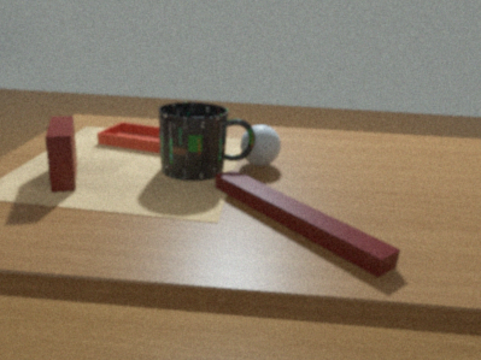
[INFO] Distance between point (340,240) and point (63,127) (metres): 0.367
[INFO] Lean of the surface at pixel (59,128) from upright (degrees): 90
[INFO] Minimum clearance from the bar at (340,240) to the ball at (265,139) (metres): 0.062
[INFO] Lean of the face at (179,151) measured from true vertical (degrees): 2
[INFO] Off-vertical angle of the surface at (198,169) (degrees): 3
